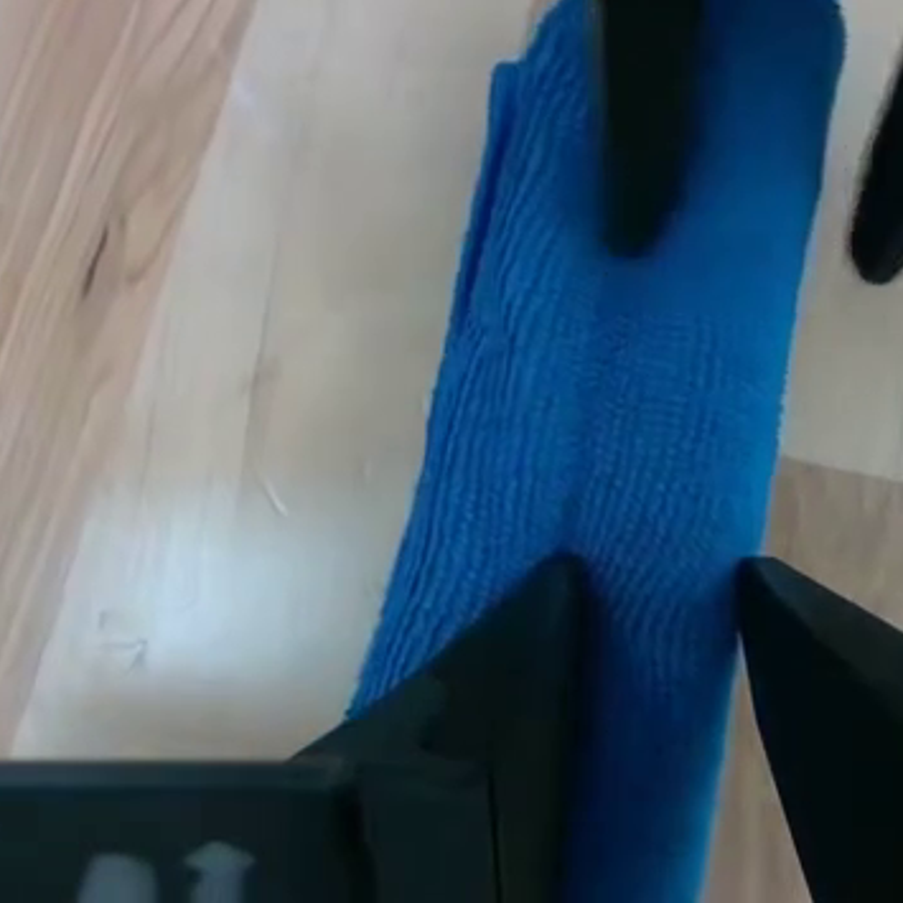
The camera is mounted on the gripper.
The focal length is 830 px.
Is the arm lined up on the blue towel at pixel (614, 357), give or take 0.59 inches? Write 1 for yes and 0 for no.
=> 0
